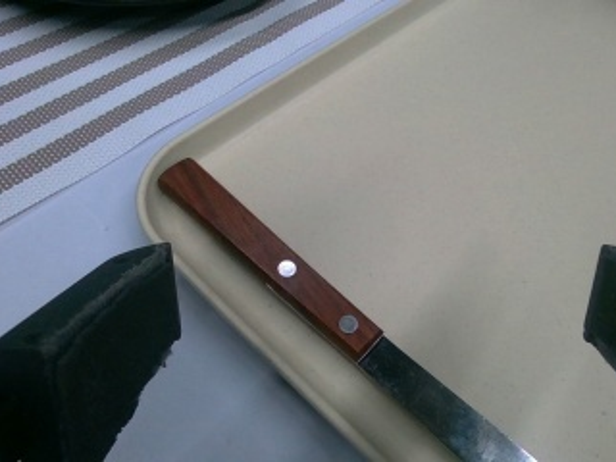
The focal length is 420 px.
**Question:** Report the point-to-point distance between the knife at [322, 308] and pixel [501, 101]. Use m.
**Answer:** 0.15

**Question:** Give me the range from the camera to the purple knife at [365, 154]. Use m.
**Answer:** can't see any purple knife

